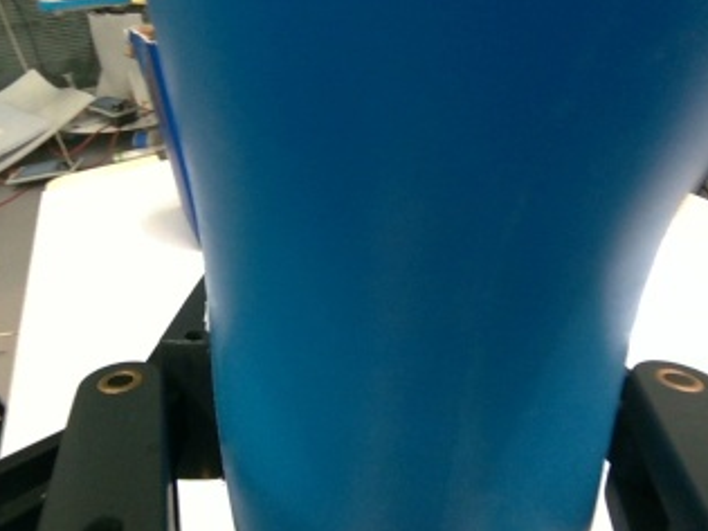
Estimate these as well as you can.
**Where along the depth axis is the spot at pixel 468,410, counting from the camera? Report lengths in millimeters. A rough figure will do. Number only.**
57

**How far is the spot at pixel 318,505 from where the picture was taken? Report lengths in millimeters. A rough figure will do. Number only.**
65

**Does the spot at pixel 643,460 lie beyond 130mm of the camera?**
no

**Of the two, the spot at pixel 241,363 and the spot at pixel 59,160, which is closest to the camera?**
spot at pixel 241,363

